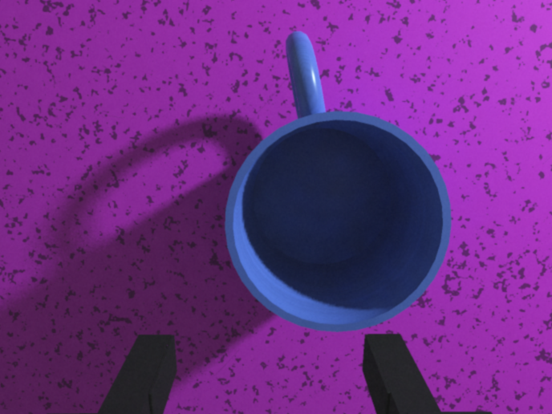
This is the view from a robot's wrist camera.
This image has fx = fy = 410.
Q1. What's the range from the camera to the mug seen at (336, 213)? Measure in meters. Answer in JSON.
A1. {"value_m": 0.226}

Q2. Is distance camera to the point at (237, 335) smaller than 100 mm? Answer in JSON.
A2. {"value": false}

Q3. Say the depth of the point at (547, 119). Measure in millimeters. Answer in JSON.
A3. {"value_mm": 218}

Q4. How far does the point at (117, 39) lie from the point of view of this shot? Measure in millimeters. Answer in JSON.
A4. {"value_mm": 220}

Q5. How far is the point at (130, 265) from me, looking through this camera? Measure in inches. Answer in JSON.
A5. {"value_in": 9.4}

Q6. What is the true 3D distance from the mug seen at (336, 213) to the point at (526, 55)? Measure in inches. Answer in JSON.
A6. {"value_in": 5.1}

